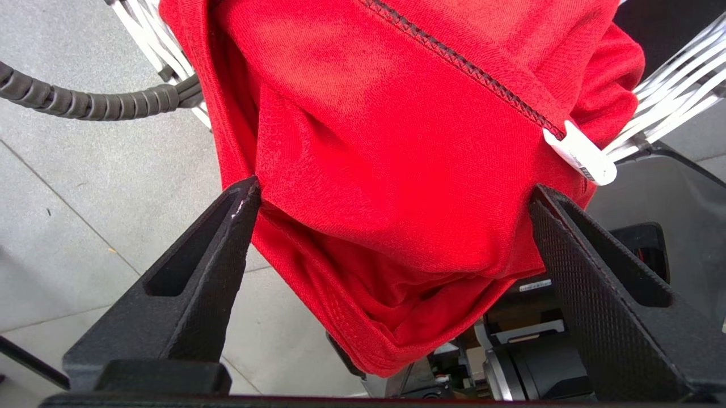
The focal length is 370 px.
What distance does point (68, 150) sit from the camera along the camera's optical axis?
1.924 feet

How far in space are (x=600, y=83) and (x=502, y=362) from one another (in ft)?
1.12

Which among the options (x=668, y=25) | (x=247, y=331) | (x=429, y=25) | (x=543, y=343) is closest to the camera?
(x=429, y=25)

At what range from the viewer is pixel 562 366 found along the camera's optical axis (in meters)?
0.37

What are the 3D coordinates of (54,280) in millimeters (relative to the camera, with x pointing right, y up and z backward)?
(-648, -156, -779)

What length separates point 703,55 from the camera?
0.675ft

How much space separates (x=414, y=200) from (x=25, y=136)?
0.70 metres

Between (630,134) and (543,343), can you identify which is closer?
(630,134)

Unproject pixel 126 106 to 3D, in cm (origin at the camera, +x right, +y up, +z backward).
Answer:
(-11.3, 4.9, -17.8)

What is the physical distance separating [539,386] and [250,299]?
634 mm

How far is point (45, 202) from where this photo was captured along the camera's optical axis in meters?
0.65

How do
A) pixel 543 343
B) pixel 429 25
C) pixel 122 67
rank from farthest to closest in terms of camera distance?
pixel 122 67 > pixel 543 343 > pixel 429 25

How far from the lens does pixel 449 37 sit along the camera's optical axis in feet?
0.32

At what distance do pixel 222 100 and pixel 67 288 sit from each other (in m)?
0.92

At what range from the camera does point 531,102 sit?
0.10 meters

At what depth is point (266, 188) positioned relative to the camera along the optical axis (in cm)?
11.7

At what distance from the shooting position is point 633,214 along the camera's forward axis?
1.233ft

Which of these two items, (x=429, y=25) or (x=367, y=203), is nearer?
(x=429, y=25)

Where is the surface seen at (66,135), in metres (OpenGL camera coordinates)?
(-0.455, 0.110, -0.570)

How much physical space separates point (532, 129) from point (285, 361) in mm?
1033

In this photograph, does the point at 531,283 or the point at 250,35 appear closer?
the point at 250,35

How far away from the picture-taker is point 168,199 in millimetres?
658

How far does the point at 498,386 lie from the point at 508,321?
0.588ft
